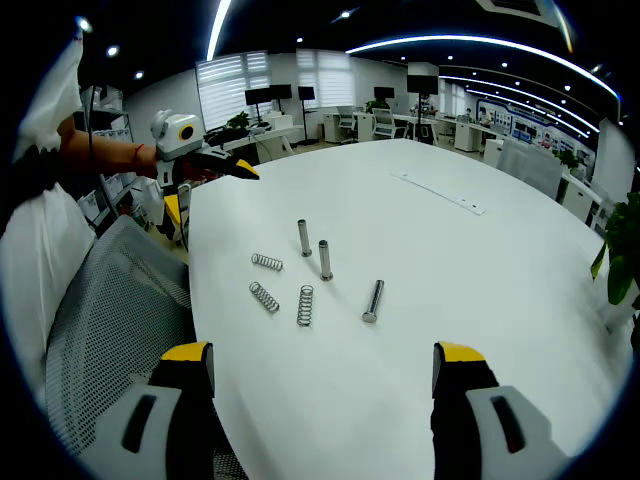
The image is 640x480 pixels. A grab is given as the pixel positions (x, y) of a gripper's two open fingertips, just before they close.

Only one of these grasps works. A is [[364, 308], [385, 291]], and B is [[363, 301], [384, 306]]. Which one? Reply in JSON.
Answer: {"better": "B", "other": "slips"}

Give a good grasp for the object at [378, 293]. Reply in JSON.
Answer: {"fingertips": [[361, 298], [388, 303]]}

